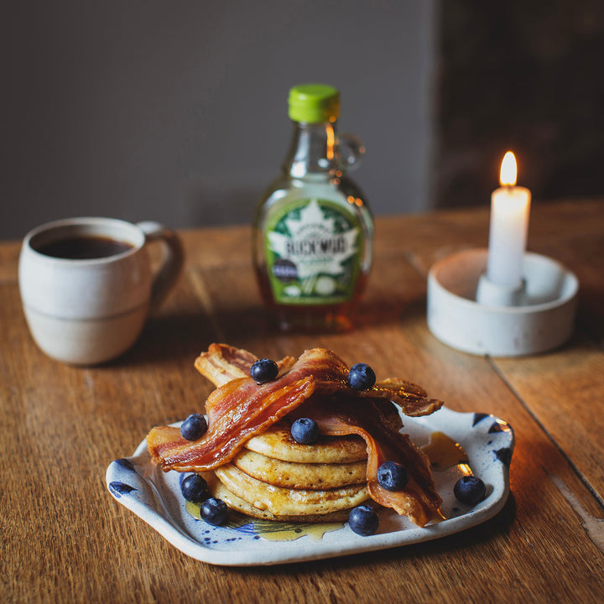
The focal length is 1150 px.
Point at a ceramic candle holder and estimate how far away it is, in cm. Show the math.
Position in the image: (501, 306)
Endpoints: (429, 301), (575, 309)
Span in pixels = sqrt((575 - 429)^2 + (309 - 301)^2) = 146 px
True span ≈ 10.5 cm
Distance from the camera = focal length * true span / span in pixels = 1150 * 10.5 / 146 = 82.7 cm
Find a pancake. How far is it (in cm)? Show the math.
Position in the image: (289, 496)
Endpoints: (216, 476), (363, 501)
Span in pixels = sqrt((363 - 216)^2 + (501 - 476)^2) = 149 px
True span ≈ 8.3 cm
Distance from the camera = focal length * true span / span in pixels = 1150 * 8.3 / 149 = 64.1 cm
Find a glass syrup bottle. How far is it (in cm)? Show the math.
Position in the image: (313, 221)
Endpoints: (309, 329), (320, 84)
Span in pixels = sqrt((320 - 309)^2 + (329 - 84)^2) = 245 px
True span ≈ 17.6 cm
Distance from the camera = focal length * true span / span in pixels = 1150 * 17.6 / 245 = 82.6 cm
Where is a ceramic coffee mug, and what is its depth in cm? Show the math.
Position in the image: (92, 285)
Endpoints: (28, 325), (173, 233)
Span in pixels = sqrt((173 - 28)^2 + (325 - 233)^2) = 172 px
True span ≈ 11.8 cm
Distance from the camera = focal length * true span / span in pixels = 1150 * 11.8 / 172 = 78.9 cm
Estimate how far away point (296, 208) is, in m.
0.816
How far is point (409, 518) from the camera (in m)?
0.619
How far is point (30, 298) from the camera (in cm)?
79.0
